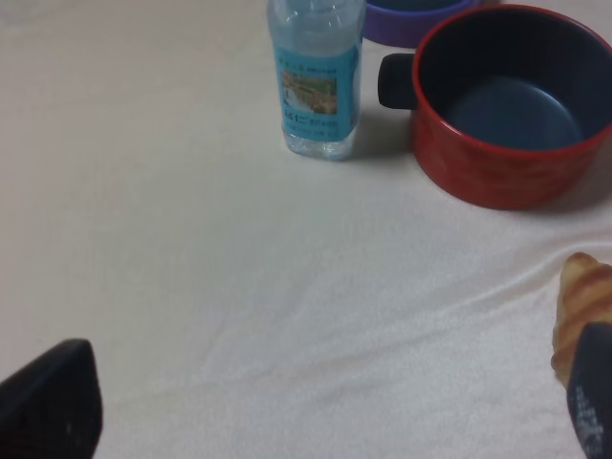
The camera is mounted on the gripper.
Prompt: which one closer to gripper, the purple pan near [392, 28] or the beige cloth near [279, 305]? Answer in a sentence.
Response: The beige cloth is closer.

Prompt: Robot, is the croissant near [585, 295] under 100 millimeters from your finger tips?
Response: no

